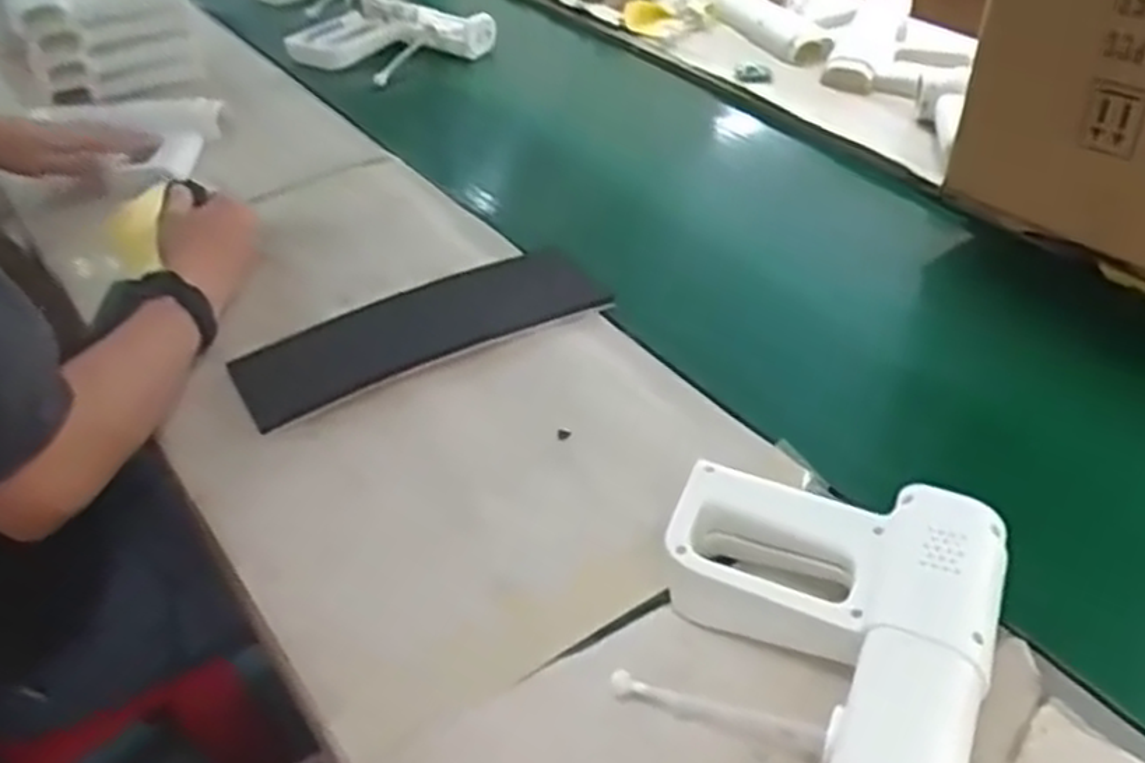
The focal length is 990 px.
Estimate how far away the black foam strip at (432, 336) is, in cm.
78.9
